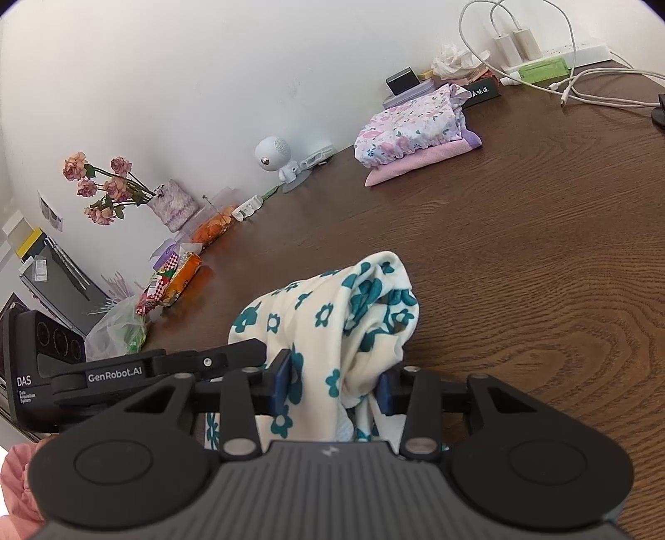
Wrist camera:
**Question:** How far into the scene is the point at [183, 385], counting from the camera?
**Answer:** From where the picture was taken, the point at [183, 385] is about 3.1 inches away.

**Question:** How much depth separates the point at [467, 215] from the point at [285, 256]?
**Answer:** Seen from the camera, the point at [285, 256] lies further off than the point at [467, 215] by about 7.2 inches.

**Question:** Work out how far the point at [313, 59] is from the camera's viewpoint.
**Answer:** The point at [313, 59] sits 20.9 inches from the camera.

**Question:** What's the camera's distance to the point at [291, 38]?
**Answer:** From the lens, the point at [291, 38] is about 19.7 inches away.

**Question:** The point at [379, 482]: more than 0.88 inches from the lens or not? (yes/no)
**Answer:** yes

